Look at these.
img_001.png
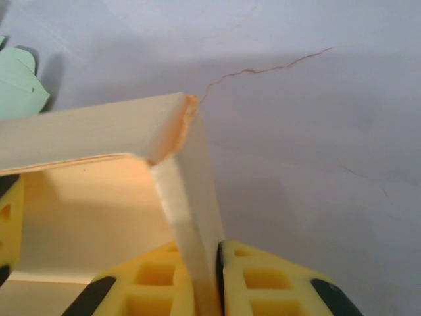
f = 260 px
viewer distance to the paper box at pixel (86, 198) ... 10.8 centimeters.
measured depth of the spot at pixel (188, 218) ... 5.9 centimeters.
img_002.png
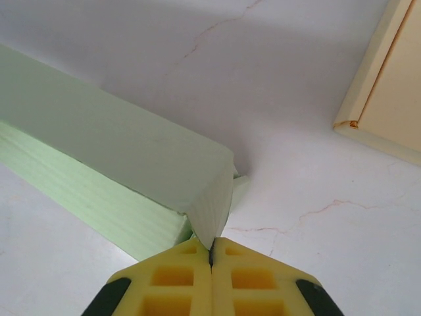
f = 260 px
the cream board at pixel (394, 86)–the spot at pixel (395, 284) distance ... 14.1 centimeters.
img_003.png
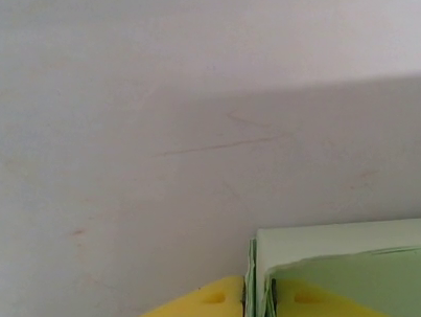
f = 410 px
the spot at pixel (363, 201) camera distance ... 9.8 centimeters.
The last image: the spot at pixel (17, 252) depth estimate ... 10.3 centimeters.
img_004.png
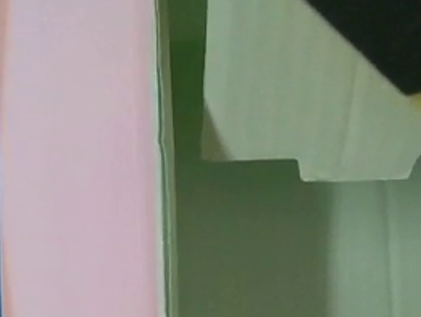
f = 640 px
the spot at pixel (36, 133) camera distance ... 49.4 centimeters.
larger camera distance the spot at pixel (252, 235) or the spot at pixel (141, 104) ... The spot at pixel (141, 104).
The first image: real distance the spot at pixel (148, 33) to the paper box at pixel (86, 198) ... 14.9 centimeters.
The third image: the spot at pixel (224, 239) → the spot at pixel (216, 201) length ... 1.0 centimeters.
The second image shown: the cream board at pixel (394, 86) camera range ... 14.5 centimeters.
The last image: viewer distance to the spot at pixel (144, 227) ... 51.3 centimeters.
